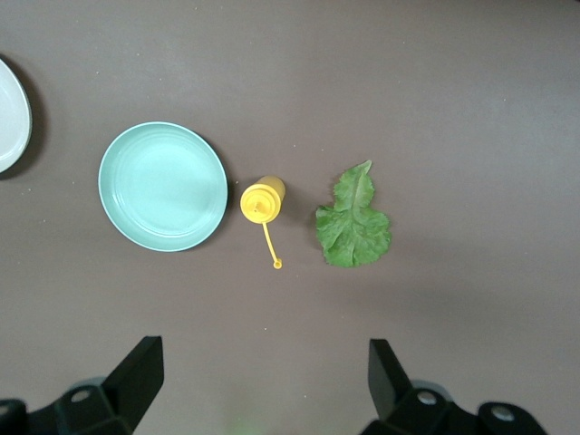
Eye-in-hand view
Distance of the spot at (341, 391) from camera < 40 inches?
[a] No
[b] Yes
b
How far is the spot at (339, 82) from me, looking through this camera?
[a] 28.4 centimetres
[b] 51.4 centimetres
b
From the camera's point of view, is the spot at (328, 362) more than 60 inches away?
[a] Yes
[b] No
b
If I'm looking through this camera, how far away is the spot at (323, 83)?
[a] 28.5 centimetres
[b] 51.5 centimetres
b
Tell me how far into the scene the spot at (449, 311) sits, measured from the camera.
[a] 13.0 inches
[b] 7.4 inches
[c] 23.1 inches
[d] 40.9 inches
c
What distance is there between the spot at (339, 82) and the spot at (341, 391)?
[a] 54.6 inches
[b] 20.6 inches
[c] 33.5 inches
b
